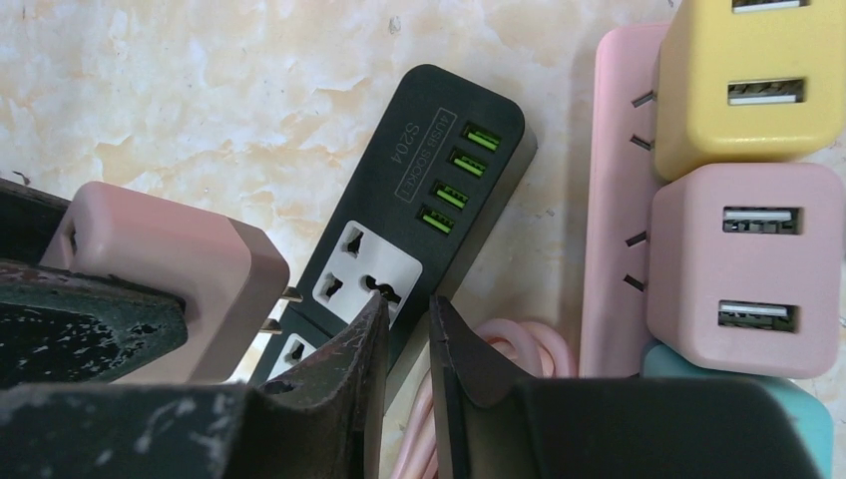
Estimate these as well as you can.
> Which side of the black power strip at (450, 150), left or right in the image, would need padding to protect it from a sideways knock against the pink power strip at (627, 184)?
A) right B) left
A
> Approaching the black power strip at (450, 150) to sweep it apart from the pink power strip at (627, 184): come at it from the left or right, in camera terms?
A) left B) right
B
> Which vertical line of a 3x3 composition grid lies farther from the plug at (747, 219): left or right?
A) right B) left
B
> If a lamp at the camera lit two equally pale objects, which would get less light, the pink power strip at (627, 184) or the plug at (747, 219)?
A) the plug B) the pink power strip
B
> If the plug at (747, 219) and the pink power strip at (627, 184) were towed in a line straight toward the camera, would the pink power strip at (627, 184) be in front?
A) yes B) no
B
